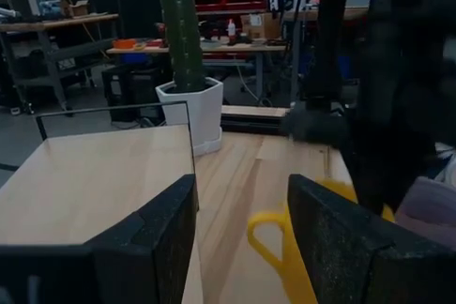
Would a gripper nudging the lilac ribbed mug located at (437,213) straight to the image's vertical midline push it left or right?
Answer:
Left.
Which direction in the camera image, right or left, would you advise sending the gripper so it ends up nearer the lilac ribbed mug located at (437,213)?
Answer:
Right.
